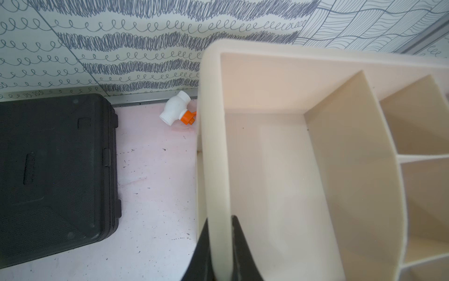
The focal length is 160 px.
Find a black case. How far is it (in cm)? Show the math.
Position in the image: (61, 206)
Edge pixels: (55, 97), (61, 251)
Size in pixels = sqrt((61 - 55)^2 + (251 - 97)^2) = 154 px
True size ≈ 22.4 cm
Distance from the camera = focal length * true size / size in pixels = 160 * 22.4 / 154 = 23.3 cm
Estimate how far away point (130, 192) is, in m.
0.30
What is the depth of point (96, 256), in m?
0.26
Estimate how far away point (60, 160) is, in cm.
24.1
